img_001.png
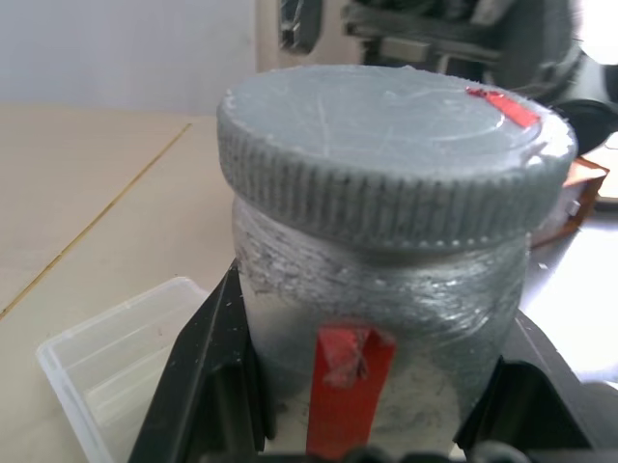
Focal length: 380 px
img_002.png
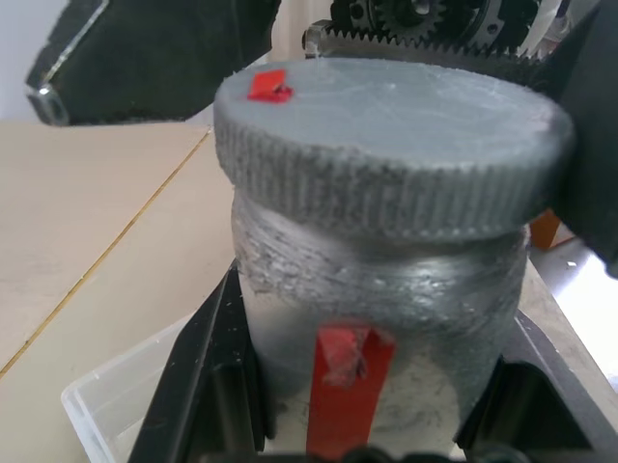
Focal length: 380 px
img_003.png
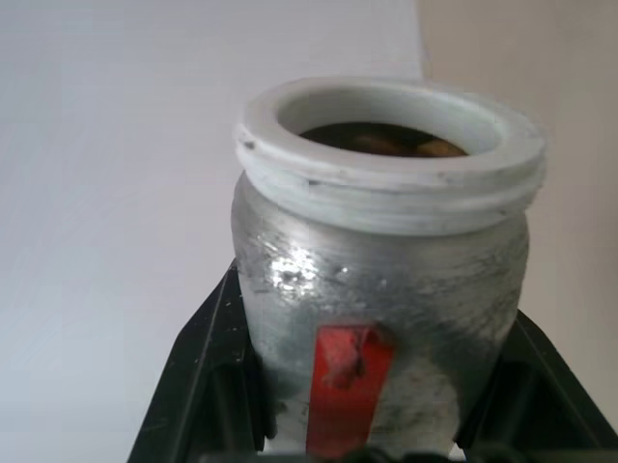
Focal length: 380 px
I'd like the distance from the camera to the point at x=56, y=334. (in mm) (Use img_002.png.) Close to 271 millimetres.
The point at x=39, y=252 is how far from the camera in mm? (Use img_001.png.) Roughly 327 millimetres.
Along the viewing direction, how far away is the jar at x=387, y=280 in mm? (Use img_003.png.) I'd estimate 53 millimetres.
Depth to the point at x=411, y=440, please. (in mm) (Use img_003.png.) About 64 millimetres.
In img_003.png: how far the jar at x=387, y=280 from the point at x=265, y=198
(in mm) roughly 21 millimetres
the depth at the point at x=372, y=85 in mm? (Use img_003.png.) I'd estimate 63 millimetres.
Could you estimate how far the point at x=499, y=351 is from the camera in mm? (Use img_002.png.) That's 61 millimetres.
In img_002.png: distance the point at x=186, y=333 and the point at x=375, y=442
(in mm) Roughly 36 millimetres in a straight line.
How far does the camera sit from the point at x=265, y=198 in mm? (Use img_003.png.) 55 millimetres, roughly.
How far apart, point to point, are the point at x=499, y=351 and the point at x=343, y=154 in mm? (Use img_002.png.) It's about 41 millimetres.
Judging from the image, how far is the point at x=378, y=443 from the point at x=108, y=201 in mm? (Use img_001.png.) Roughly 411 millimetres.
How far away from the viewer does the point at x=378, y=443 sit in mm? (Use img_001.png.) I'd estimate 63 millimetres.
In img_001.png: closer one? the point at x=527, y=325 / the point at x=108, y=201 The point at x=527, y=325.
